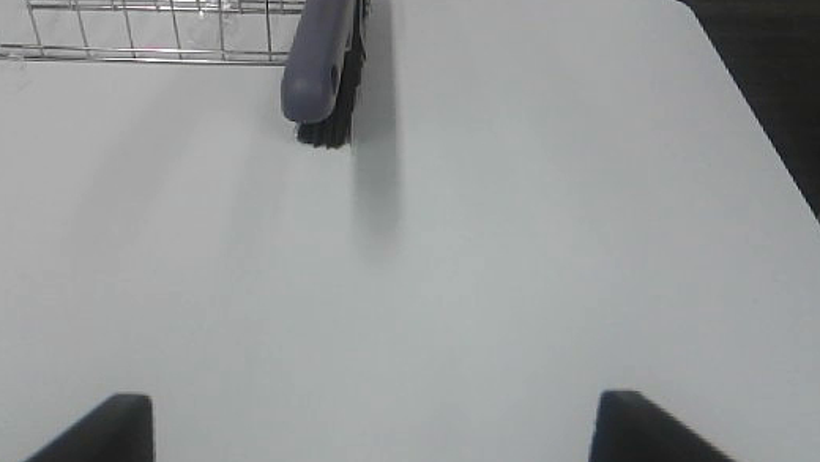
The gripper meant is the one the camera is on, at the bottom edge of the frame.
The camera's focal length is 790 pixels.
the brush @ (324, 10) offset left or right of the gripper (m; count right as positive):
-0.021
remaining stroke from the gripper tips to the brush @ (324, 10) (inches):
16.4
